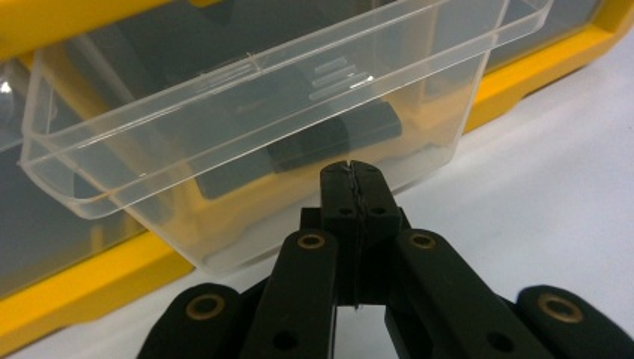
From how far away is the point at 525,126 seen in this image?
177 mm

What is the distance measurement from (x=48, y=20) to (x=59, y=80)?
17 millimetres

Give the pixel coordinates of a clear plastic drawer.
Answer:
(247,141)

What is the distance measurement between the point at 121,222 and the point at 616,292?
0.196 meters

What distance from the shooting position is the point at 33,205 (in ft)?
0.346

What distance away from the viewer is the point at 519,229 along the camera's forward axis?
14.5 cm

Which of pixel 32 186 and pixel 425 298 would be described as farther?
pixel 32 186

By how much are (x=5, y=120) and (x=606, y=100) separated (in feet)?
0.850

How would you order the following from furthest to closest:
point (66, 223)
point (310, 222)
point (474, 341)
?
point (66, 223), point (310, 222), point (474, 341)

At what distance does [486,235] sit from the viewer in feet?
0.476

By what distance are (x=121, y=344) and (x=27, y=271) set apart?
4.7 cm

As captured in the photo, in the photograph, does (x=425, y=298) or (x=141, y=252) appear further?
(x=141, y=252)

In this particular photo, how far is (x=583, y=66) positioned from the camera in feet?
0.643

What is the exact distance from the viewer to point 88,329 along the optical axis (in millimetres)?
145

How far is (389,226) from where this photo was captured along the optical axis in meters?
0.077

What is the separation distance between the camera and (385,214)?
77mm

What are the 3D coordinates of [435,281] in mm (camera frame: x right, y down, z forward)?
(22, 19, 61)

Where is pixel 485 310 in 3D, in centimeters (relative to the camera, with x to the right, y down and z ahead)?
(2.8, 2.2, 5.4)
